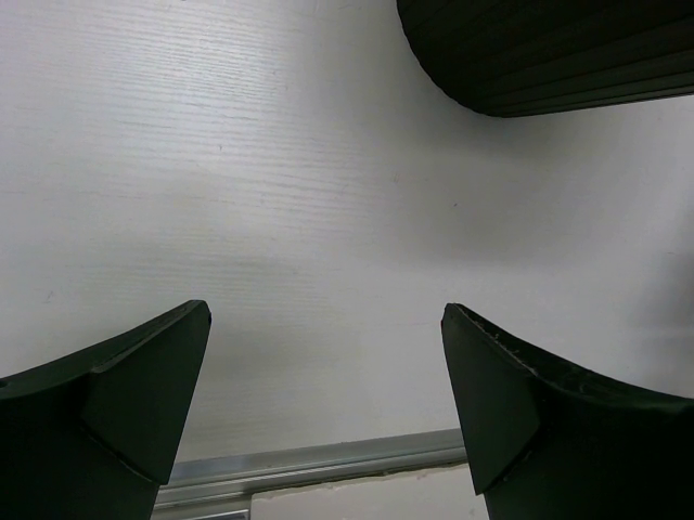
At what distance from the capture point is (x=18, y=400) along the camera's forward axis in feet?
0.21

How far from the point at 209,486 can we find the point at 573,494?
0.946 ft

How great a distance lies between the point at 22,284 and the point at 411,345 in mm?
259

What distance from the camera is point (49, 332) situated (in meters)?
0.25

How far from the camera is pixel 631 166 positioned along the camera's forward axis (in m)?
0.37

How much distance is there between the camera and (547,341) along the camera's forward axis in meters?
0.37

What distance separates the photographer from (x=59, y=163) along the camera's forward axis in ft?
0.78

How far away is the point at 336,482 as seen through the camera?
32.7 centimetres

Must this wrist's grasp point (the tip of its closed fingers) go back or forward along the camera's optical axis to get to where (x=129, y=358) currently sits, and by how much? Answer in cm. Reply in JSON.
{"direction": "back", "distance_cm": 5.4}

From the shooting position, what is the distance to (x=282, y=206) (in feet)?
0.92

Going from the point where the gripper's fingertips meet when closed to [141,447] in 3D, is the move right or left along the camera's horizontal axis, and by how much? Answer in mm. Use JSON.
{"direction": "left", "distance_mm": 42}

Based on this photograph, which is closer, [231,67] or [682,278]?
[231,67]

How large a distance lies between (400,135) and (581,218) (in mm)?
185

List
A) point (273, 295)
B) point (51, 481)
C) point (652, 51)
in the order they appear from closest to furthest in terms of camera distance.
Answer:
point (51, 481)
point (652, 51)
point (273, 295)

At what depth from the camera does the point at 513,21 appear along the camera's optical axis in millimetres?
205

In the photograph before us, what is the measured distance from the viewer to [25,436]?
0.210 feet

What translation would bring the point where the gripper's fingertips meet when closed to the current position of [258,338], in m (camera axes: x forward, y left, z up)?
(0.141, 0.049, -0.034)

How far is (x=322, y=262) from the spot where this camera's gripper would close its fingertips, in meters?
0.15

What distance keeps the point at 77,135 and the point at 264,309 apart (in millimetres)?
150

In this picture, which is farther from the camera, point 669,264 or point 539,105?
point 669,264

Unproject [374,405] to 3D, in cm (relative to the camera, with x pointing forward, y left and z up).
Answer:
(32.9, -2.8, -11.0)

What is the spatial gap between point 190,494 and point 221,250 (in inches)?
6.83

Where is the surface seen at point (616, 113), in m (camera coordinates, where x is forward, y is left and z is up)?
(0.357, -0.236, 0.128)

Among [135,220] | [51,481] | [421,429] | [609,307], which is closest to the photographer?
[51,481]

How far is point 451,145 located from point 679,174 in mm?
247

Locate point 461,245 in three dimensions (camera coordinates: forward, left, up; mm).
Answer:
(329, -95, 15)

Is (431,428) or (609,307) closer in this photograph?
(431,428)
